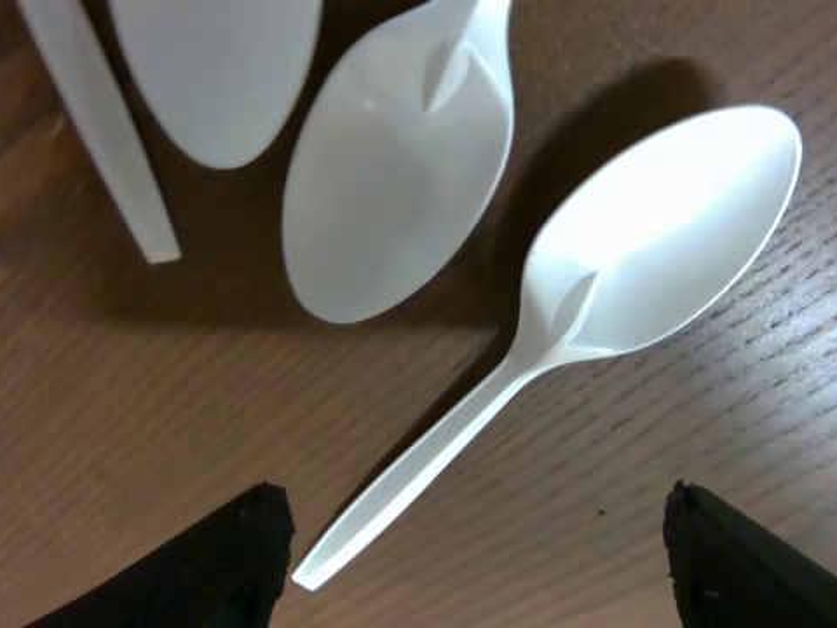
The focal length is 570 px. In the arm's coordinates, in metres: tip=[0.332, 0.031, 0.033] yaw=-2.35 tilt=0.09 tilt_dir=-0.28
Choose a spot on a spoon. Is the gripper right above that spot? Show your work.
Spoon: pixel (654, 234)
Spot straight below the gripper: (476, 388)
Offset right in the picture ~ 0.035 m
Offset up in the picture ~ 0.040 m
Picture right, in the arm's axes = (cos(yaw), sin(yaw)) = (cos(-2.35), sin(-2.35)) = (-0.703, -0.711)
Picture up, in the arm's axes = (-sin(yaw), cos(yaw)) = (0.711, -0.703)
Move = offset right * picture right + offset up * picture up = 0.035 * (-0.703, -0.711) + 0.040 * (0.711, -0.703) = (0.004, -0.053) m
Goal = tip + move = (0.332, 0.031) + (0.004, -0.053) = (0.336, -0.022) m
Distance to move = sqrt(0.004**2 + (-0.053)**2) = 0.053 m
Lined up (within 0.02 m)? 0.053 >= 0.02, so no
